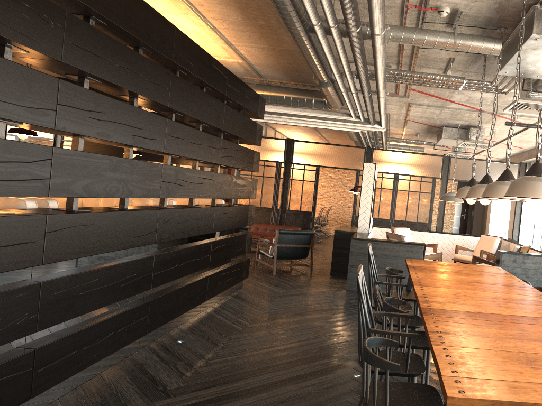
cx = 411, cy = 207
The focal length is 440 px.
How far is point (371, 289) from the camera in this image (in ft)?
13.5

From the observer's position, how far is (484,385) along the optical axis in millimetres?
1712

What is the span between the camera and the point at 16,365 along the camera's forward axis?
7.83ft

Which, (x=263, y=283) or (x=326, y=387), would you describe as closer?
(x=326, y=387)

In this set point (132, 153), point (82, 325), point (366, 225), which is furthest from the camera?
point (366, 225)

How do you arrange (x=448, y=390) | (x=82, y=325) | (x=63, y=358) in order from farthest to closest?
(x=82, y=325) > (x=63, y=358) > (x=448, y=390)

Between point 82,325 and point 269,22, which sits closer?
point 82,325

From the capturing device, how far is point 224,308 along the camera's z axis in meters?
5.19

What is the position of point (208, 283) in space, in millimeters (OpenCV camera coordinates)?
(-2271, 859, 4961)

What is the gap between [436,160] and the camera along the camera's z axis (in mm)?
11137

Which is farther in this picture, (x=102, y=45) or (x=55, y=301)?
(x=102, y=45)

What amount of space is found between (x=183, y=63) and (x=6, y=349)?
2539mm

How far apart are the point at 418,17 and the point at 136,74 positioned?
228cm

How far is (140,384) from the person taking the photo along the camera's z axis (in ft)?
10.2

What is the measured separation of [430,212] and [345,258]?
4.55 metres

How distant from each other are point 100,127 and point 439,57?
330 cm

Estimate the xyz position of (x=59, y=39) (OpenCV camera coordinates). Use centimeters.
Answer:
(-196, -94, 246)

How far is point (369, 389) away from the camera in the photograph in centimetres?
231

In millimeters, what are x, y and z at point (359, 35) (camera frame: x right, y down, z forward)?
(-404, -1334, 3416)

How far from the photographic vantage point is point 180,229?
415 centimetres

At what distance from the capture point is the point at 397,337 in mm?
3245

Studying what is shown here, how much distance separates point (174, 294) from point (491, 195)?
123 inches

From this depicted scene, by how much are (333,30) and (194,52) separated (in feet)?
5.15
